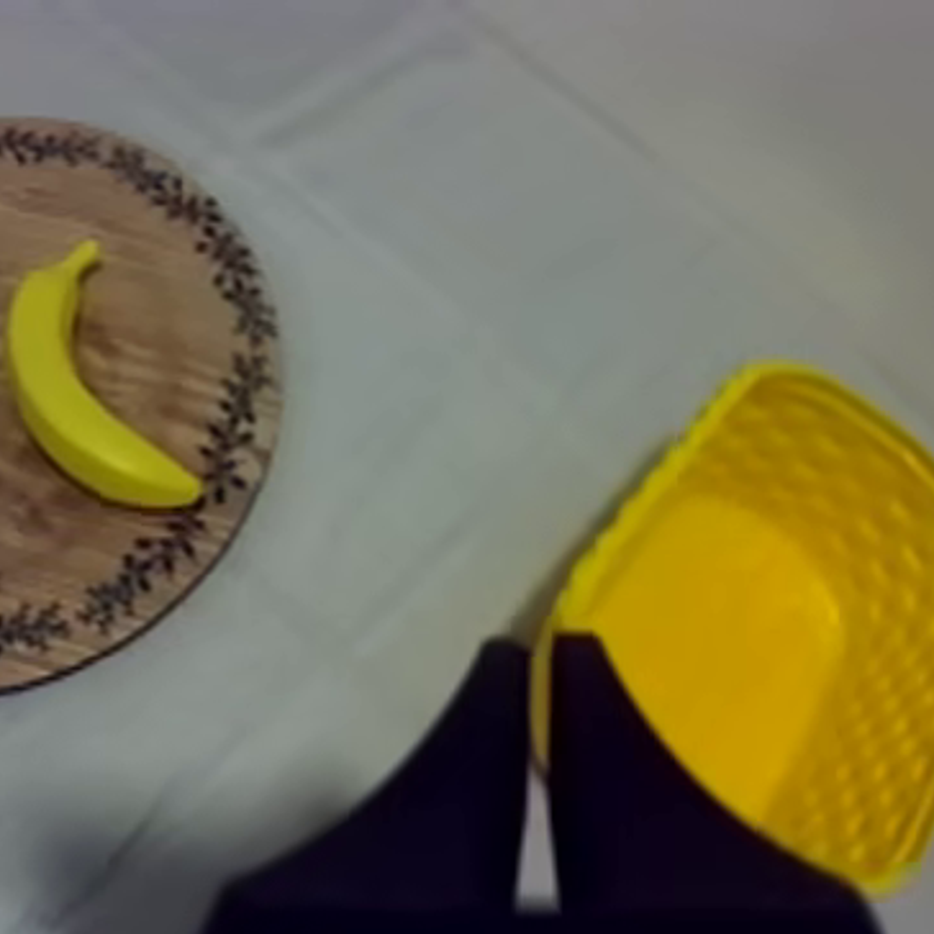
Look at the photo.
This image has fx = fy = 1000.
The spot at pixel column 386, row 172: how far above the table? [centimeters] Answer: 0.0
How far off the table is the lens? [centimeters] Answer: 41.0
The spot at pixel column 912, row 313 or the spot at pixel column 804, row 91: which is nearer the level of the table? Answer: spot at pixel column 912, row 313
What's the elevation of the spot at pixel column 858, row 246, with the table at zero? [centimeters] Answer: 5.0
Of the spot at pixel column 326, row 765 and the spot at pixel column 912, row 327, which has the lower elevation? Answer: spot at pixel column 326, row 765
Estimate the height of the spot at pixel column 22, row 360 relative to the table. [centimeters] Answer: 3.3
